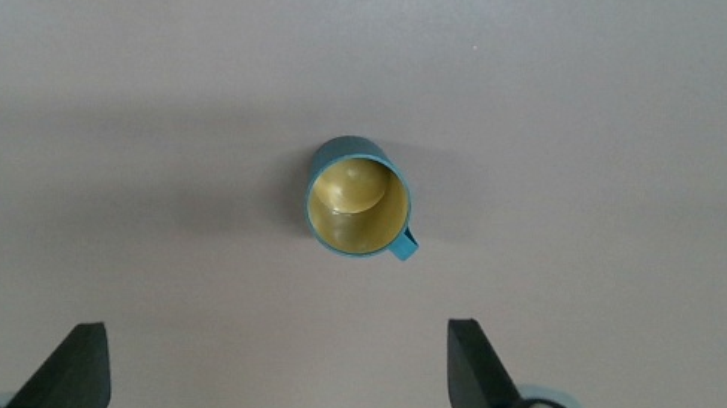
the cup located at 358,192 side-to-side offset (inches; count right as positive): 2
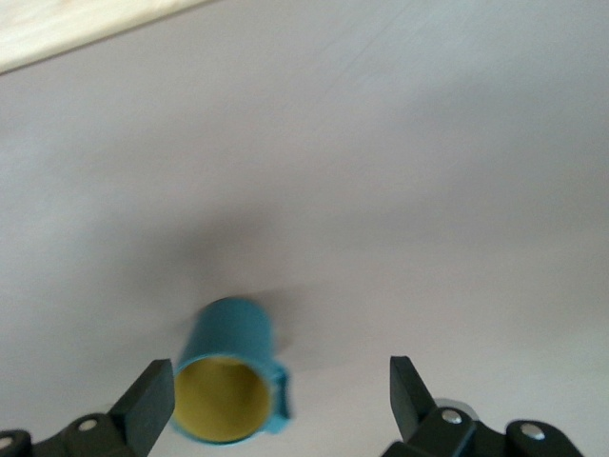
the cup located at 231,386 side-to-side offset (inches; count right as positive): -2
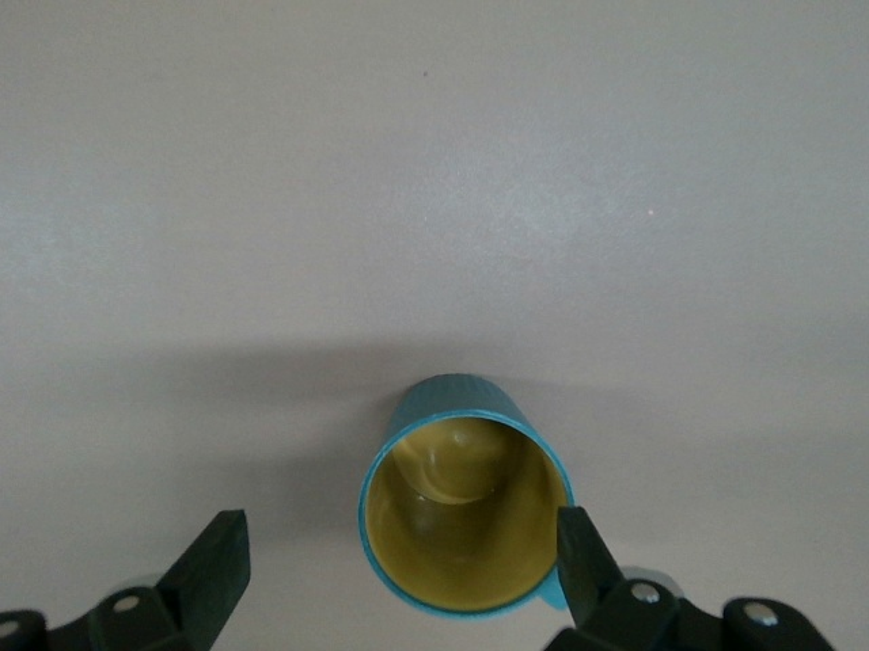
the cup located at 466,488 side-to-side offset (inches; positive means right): 1
